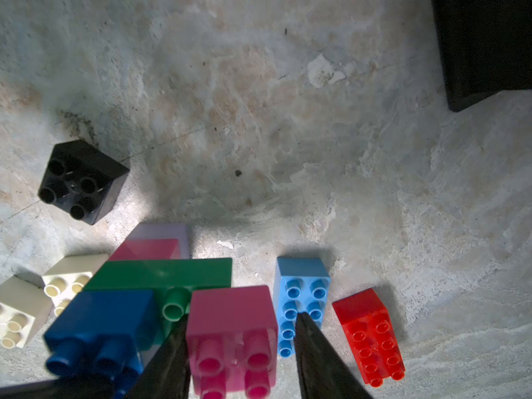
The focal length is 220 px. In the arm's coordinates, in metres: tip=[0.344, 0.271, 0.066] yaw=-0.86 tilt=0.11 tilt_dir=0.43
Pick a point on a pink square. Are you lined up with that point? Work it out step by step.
Pink square: pixel (231, 321)
Going straight down, the gripper lands at: (241, 324)
Error right in the picture ~ -0.003 m
Error up in the picture ~ 0.016 m
Picture right, in the arm's axes = (cos(yaw), sin(yaw)) = (cos(-0.86), sin(-0.86)) = (0.652, -0.758)
Picture up, in the arm's axes = (-sin(yaw), cos(yaw)) = (0.758, 0.652)
Move = error right * picture right + error up * picture up = -0.003 * (0.652, -0.758) + 0.016 * (0.758, 0.652) = (0.010, 0.013) m
Goal = tip + move = (0.344, 0.271) + (0.010, 0.013) = (0.354, 0.284) m
Length of the move = sqrt(0.010**2 + 0.013**2) = 0.016 m
Lined up (within 0.02 m)? 0.016 < 0.02, so yes
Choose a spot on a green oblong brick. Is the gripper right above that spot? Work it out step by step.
Green oblong brick: pixel (156, 276)
Going straight down, the gripper lands at: (241, 324)
Error right in the picture ~ -0.037 m
Error up in the picture ~ 0.015 m
Picture right, in the arm's axes = (cos(yaw), sin(yaw)) = (cos(-0.86), sin(-0.86)) = (0.652, -0.758)
Picture up, in the arm's axes = (-sin(yaw), cos(yaw)) = (0.758, 0.652)
Move = error right * picture right + error up * picture up = -0.037 * (0.652, -0.758) + 0.015 * (0.758, 0.652) = (-0.013, 0.038) m
Goal = tip + move = (0.344, 0.271) + (-0.013, 0.038) = (0.331, 0.309) m
Length of the move = sqrt((-0.013)**2 + 0.038**2) = 0.040 m
Lined up (within 0.02 m)? 0.040 >= 0.02, so no
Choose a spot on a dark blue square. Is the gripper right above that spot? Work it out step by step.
Dark blue square: pixel (101, 321)
Going straight down, the gripper lands at: (241, 324)
Error right in the picture ~ -0.051 m
Error up in the picture ~ 0.013 m
Picture right, in the arm's axes = (cos(yaw), sin(yaw)) = (cos(-0.86), sin(-0.86)) = (0.652, -0.758)
Picture up, in the arm's axes = (-sin(yaw), cos(yaw)) = (0.758, 0.652)
Move = error right * picture right + error up * picture up = -0.051 * (0.652, -0.758) + 0.013 * (0.758, 0.652) = (-0.023, 0.047) m
Goal = tip + move = (0.344, 0.271) + (-0.023, 0.047) = (0.321, 0.318) m
Length of the move = sqrt((-0.023)**2 + 0.047**2) = 0.052 m
Lined up (within 0.02 m)? 0.052 >= 0.02, so no
